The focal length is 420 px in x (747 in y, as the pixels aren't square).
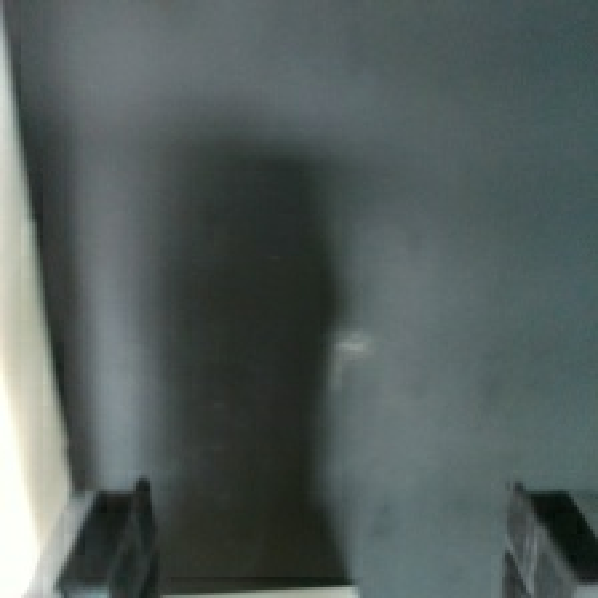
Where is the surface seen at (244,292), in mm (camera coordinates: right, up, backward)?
(-20, 0, -140)

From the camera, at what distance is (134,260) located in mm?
131

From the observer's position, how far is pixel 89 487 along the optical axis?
0.157m

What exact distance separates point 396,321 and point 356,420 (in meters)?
0.028

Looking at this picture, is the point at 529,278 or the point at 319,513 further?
the point at 319,513

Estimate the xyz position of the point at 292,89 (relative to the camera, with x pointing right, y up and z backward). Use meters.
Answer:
(-0.003, 0.033, -0.121)

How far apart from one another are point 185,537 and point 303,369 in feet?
0.212

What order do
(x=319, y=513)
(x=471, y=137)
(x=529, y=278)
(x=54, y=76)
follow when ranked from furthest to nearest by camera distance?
(x=319, y=513), (x=529, y=278), (x=471, y=137), (x=54, y=76)

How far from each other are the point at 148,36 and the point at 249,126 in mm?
30

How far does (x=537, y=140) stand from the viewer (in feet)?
0.449

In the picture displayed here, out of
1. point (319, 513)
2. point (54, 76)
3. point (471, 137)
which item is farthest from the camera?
point (319, 513)

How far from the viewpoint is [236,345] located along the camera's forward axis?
0.146m

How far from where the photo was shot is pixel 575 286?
0.519 ft

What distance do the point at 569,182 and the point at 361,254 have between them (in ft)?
0.236

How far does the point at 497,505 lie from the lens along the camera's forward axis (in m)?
0.192

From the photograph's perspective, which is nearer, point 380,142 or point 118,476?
point 380,142

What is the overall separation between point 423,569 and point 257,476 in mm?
87

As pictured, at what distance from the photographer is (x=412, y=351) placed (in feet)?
0.515

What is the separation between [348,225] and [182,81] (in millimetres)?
56

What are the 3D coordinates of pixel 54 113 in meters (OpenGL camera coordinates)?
(-0.067, 0.028, -0.115)

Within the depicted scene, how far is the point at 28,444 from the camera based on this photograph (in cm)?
12.4

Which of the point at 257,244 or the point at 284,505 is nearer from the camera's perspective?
the point at 257,244

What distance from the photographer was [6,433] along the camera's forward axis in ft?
0.369
